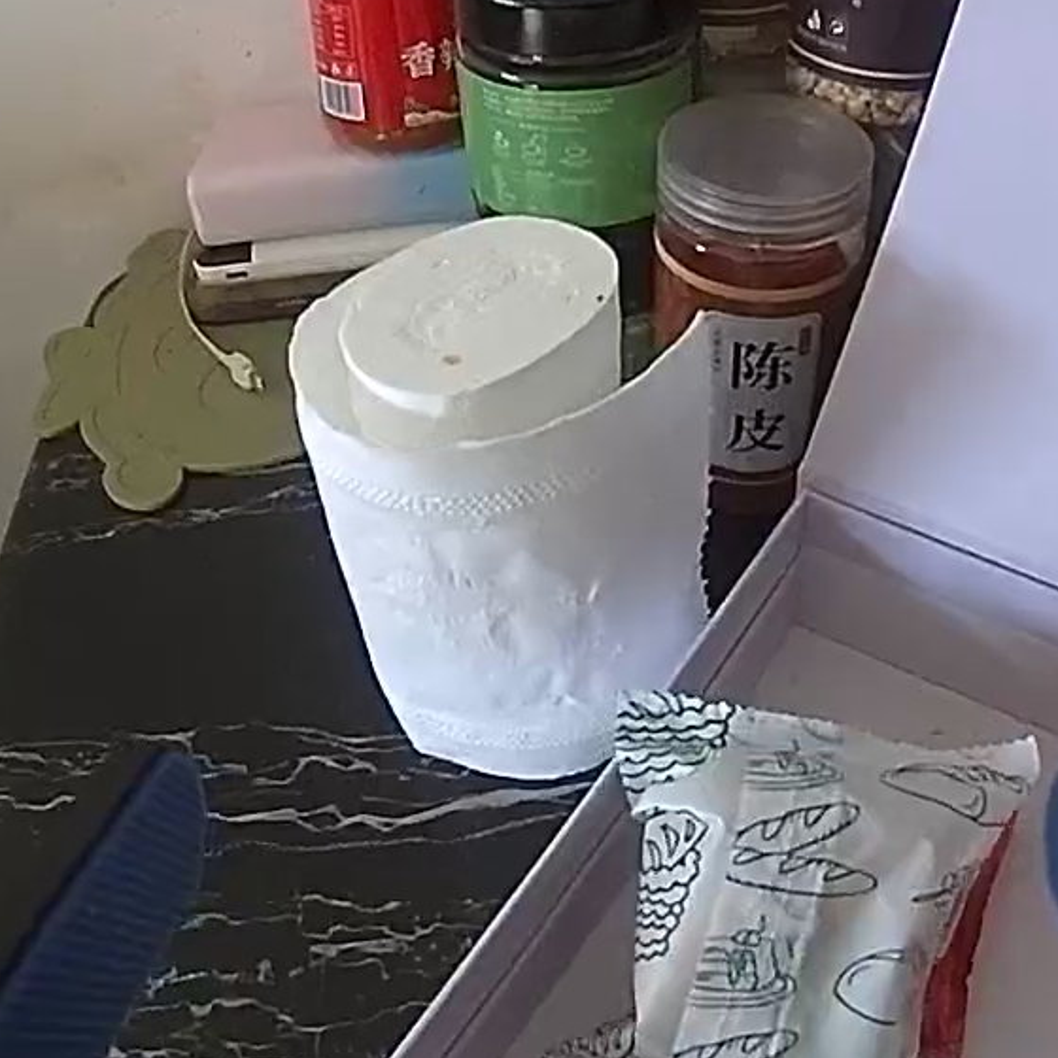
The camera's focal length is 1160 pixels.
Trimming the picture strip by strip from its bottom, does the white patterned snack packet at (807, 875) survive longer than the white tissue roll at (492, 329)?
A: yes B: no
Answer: B
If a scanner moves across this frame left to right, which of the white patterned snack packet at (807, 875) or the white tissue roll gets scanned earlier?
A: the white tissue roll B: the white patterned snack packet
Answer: A
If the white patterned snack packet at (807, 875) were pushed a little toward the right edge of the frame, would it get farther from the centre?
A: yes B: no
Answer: A
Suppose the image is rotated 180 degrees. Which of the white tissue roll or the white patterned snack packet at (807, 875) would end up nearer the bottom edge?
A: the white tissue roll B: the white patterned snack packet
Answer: A
